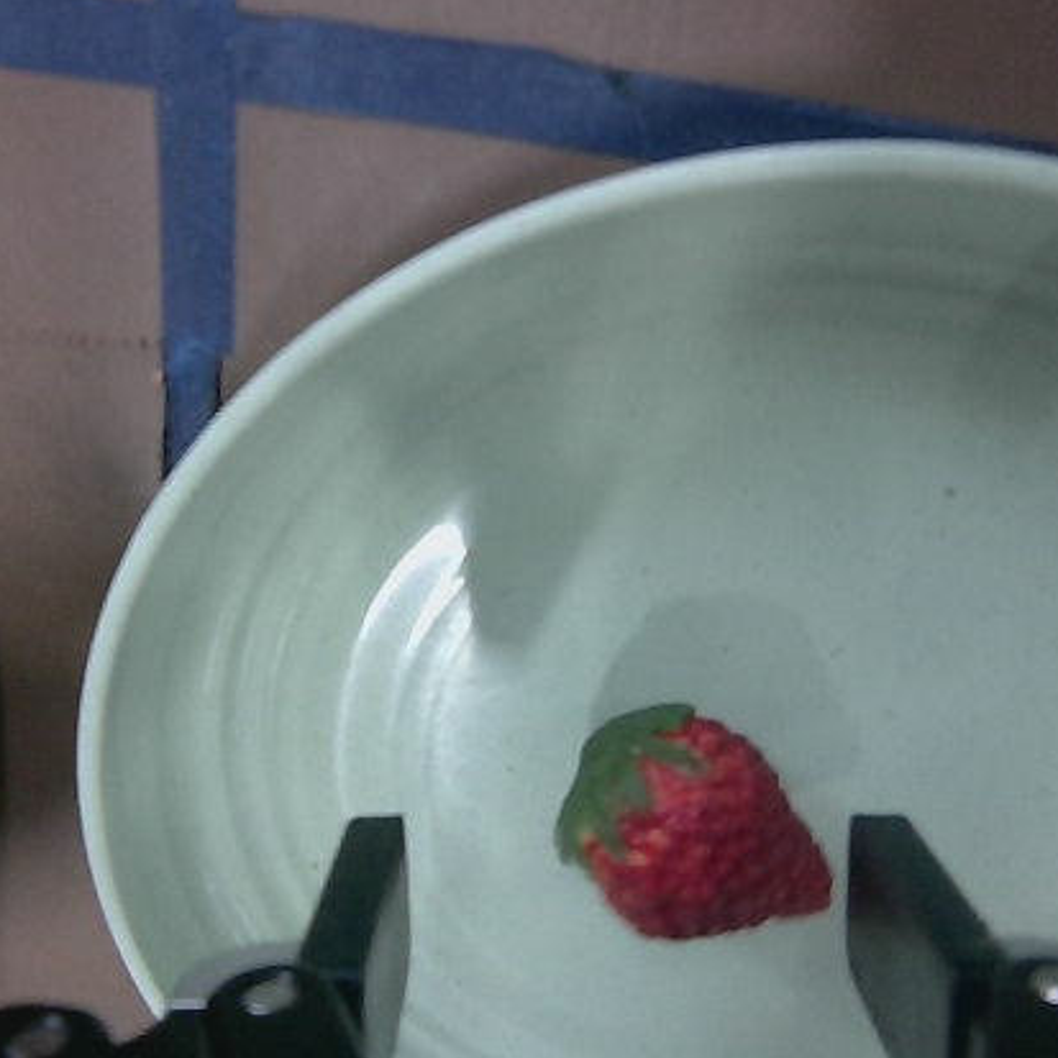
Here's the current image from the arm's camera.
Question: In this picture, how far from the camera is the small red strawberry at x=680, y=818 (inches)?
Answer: Approx. 6.6 inches.

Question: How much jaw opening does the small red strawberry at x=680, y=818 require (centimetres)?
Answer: Approx. 3.1 centimetres.

